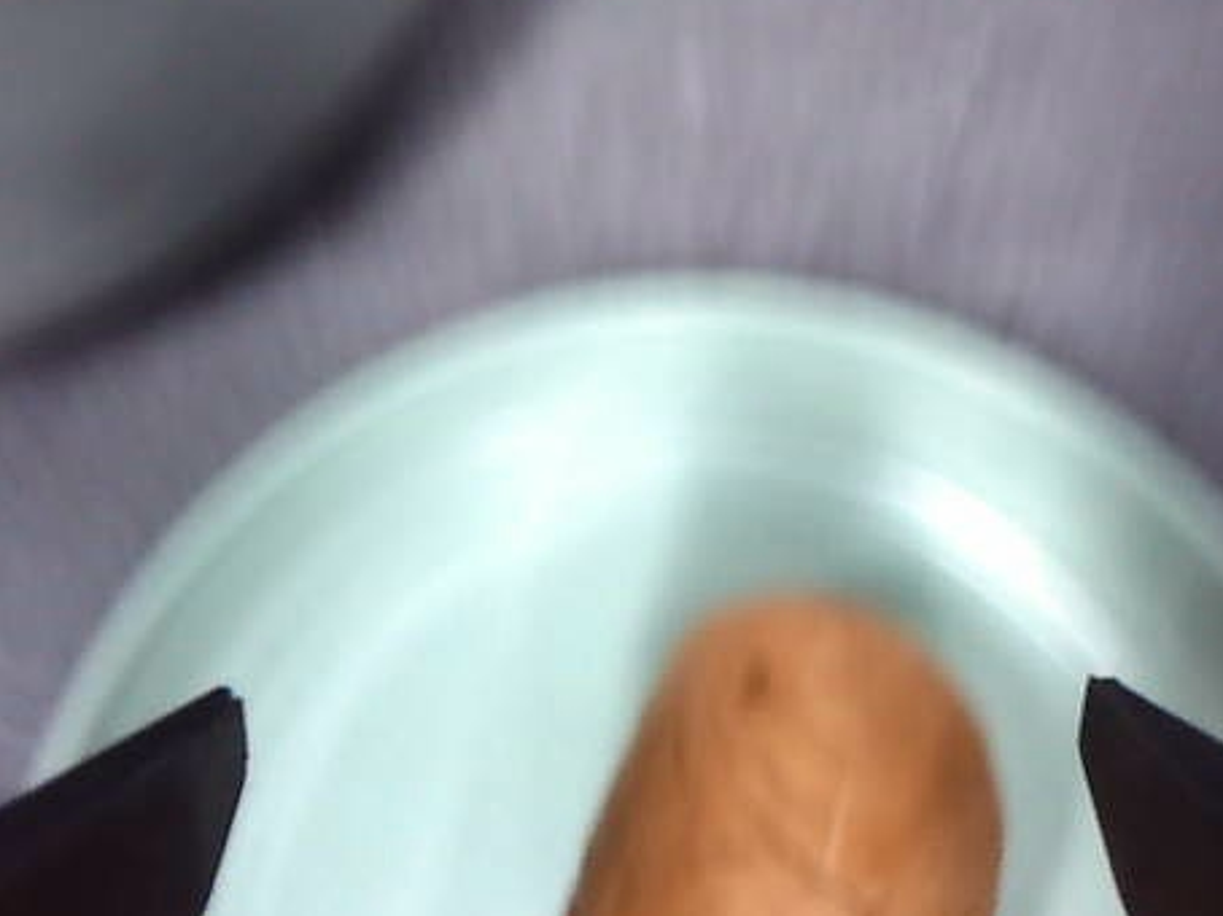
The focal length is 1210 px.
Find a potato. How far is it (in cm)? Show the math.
Pixel: (782, 909)
Endpoints: (599, 826), (994, 896)
Apparent size = √((994 − 599)² + (896 − 826)²) = 401 px
Real size ≈ 4.9 cm
Distance = focal length × real size / apparent size = 1210 × 4.9 / 401 = 14.8 cm
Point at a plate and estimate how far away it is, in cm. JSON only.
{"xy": [440, 583], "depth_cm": 20.8}
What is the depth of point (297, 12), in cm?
19.2
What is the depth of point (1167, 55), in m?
0.222
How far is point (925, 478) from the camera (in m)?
0.195
